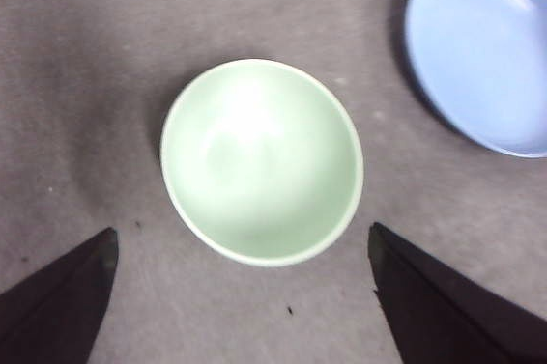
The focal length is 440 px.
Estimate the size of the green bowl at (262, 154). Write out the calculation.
Physical size: about 13.8 cm
Edge pixels: (229, 63), (295, 262)
Size in the image = sqrt((295 - 229)^2 + (262 - 63)^2) = 210 px
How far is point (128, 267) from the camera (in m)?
0.300
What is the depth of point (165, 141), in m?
0.274
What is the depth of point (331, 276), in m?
0.333
